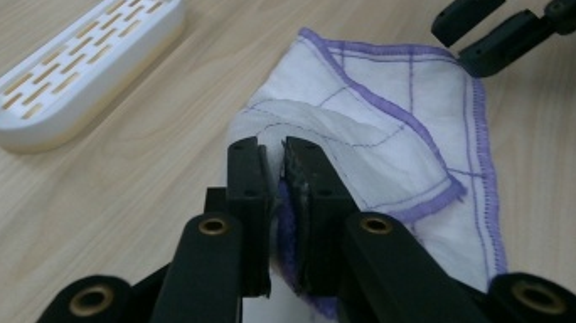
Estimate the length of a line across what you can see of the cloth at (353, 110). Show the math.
Real size ≈ 14.3 cm
Opposite edges: (275, 68), (496, 189)
Size in the image = √((496 - 275)² + (189 - 68)²) = 252 px
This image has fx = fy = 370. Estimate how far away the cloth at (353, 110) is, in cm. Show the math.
Distance from the camera = focal length · real size / size in the image = 370 · 14.3 / 252 = 21.0 cm
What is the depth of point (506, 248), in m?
0.177
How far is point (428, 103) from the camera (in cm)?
22.4
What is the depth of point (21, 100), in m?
0.226
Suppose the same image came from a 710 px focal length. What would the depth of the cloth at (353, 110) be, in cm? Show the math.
Distance from the camera = focal length · real size / size in the image = 710 · 14.3 / 252 = 40.3 cm
